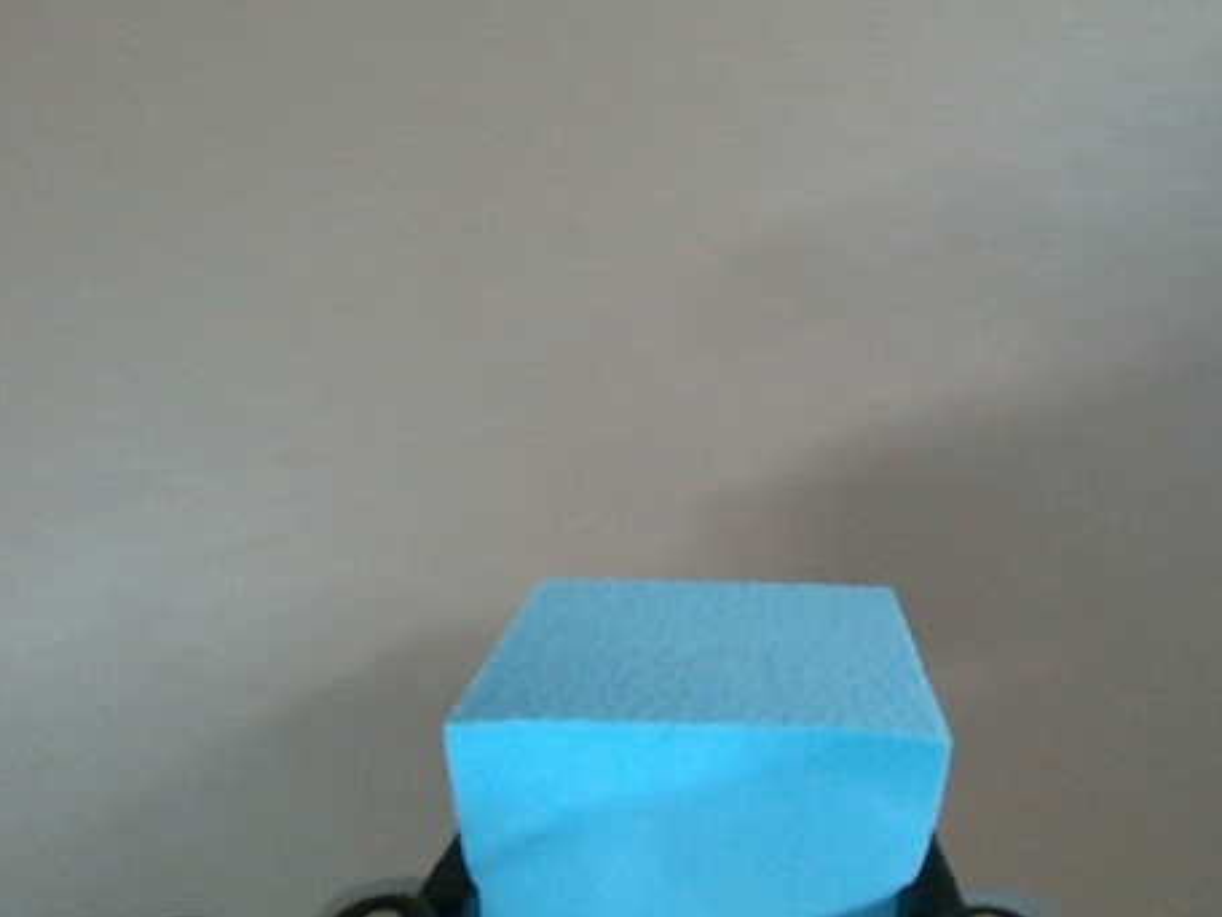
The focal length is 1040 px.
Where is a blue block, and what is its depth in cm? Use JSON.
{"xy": [698, 765], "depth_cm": 12.0}
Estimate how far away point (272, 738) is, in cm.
26.5
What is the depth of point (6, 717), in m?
0.257
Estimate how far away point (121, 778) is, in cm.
26.1
